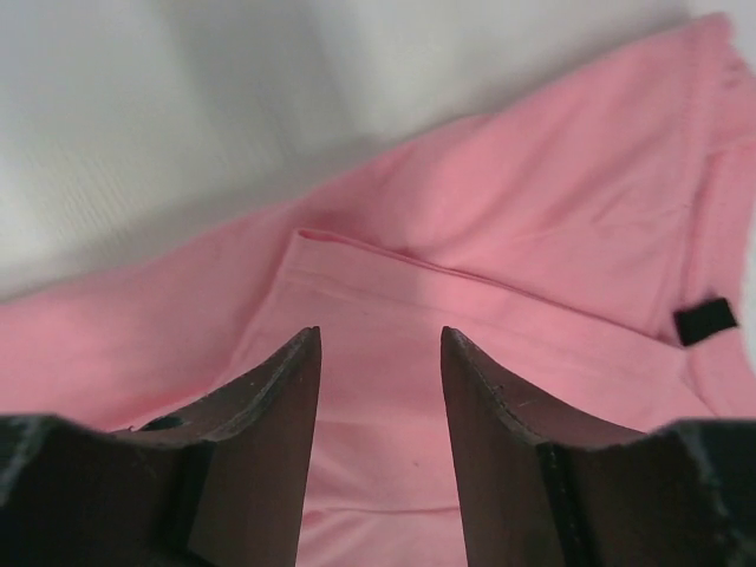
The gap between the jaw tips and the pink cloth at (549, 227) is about 8 centimetres.
